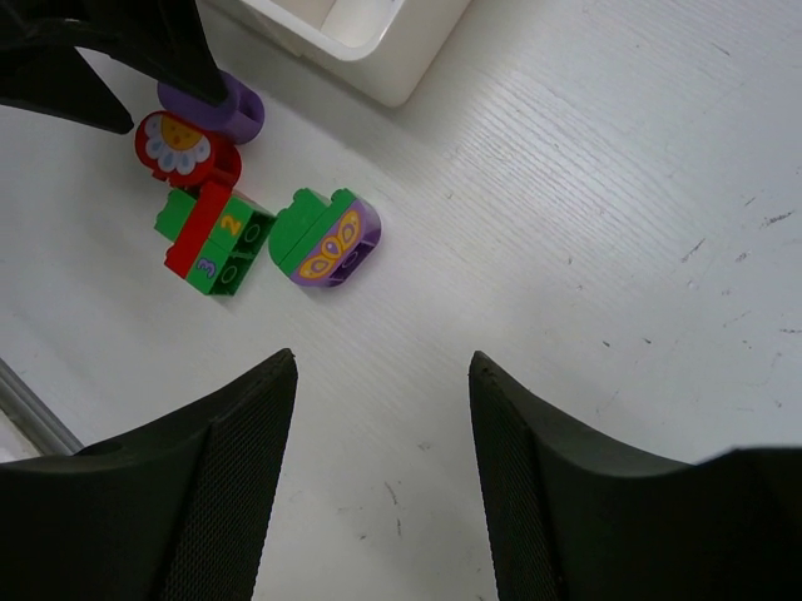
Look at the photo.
How wide is the green brick located at [218, 269], so I know how far to open the claw (cm)? Just the number.
Answer: 3.4
Work out how far the purple lego located at [238, 119] is from the camera's viewpoint. Measure in cm. Just the number.
Answer: 31.3
